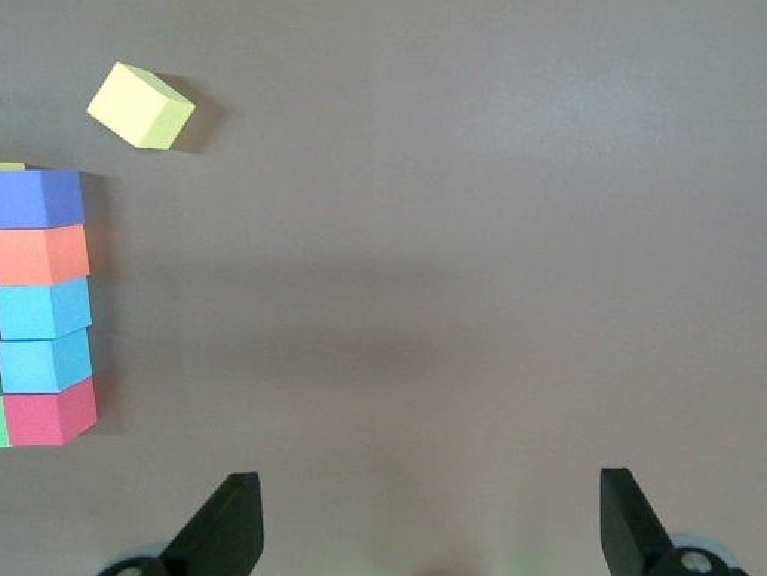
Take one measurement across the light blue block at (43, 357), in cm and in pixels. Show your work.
True size ≈ 5.9 cm
Edges: (41, 339), (48, 392)
Size in pixels = √((48 - 41)² + (392 - 339)²) = 53 px
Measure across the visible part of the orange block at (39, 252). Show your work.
True size ≈ 5.8 cm
Edges: (38, 229), (42, 283)
Size in pixels = √((42 - 38)² + (283 - 229)²) = 54 px
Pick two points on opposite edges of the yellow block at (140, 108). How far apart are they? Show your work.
True size ≈ 7.1 cm
Edges: (122, 137), (159, 79)
Size in pixels = √((159 - 122)² + (137 - 79)²) = 69 px
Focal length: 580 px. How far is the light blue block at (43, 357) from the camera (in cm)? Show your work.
Distance from the camera = focal length · true size / size in pixels = 580 · 5.9 / 53 = 64.6 cm
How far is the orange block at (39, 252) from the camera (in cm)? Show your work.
Distance from the camera = focal length · true size / size in pixels = 580 · 5.8 / 54 = 62.3 cm
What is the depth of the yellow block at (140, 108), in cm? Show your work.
Distance from the camera = focal length · true size / size in pixels = 580 · 7.1 / 69 = 59.7 cm
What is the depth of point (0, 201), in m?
0.589
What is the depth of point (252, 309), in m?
0.671
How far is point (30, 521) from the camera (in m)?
0.721
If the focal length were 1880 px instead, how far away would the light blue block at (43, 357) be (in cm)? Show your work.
Distance from the camera = focal length · true size / size in pixels = 1880 · 5.9 / 53 = 209.3 cm
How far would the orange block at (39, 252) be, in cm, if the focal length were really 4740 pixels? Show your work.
Distance from the camera = focal length · true size / size in pixels = 4740 · 5.8 / 54 = 509.1 cm
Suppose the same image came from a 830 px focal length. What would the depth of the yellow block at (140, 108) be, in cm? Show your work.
Distance from the camera = focal length · true size / size in pixels = 830 · 7.1 / 69 = 85.4 cm
